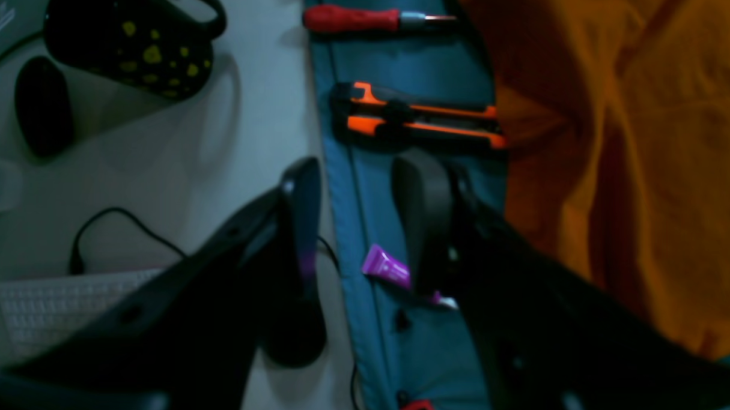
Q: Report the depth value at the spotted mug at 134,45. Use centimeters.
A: 24.2 centimeters
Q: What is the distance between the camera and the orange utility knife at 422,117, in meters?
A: 0.253 meters
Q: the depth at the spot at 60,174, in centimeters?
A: 38.2 centimeters
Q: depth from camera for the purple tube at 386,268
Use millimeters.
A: 266 millimeters
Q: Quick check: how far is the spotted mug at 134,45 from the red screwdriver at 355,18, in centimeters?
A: 16.5 centimeters
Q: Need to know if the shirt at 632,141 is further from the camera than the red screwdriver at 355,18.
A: no
